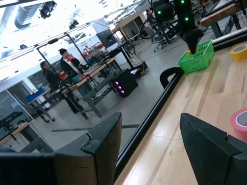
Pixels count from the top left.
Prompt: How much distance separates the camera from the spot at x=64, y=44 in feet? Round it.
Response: 14 ft

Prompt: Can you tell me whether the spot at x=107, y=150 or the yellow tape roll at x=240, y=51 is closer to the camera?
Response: The spot at x=107, y=150

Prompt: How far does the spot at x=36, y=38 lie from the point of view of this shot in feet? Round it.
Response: 14 ft

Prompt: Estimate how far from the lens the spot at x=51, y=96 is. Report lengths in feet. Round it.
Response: 13 ft

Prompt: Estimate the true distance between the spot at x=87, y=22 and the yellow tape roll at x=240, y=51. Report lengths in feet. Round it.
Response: 15 ft

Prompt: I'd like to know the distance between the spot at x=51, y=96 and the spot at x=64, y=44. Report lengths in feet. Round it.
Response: 4 ft

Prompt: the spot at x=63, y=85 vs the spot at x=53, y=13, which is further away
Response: The spot at x=53, y=13

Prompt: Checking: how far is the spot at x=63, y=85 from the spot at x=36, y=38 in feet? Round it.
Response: 6 ft

